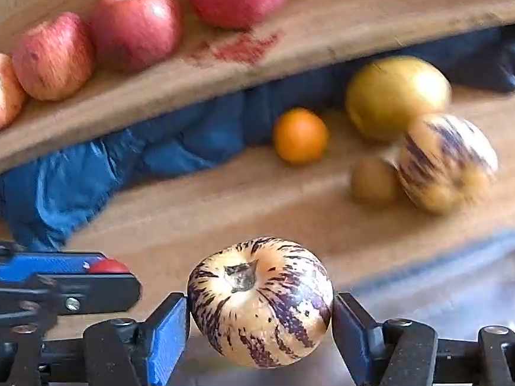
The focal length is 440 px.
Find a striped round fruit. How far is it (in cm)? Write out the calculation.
Location: (260, 297)
Edges: (201, 331), (327, 275)
Size in pixels = sqrt((327 - 201)**2 + (331 - 275)**2) = 138 px
Real size ~ 4.4 cm
Depth = focal length * real size / size in pixels = 440 * 4.4 / 138 = 14.0 cm
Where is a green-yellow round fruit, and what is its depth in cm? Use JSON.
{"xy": [398, 89], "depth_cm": 24.9}
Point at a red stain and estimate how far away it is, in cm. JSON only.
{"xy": [247, 49], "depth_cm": 28.0}
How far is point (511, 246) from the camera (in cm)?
19.4
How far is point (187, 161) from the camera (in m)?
0.310
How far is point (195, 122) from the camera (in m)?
0.303
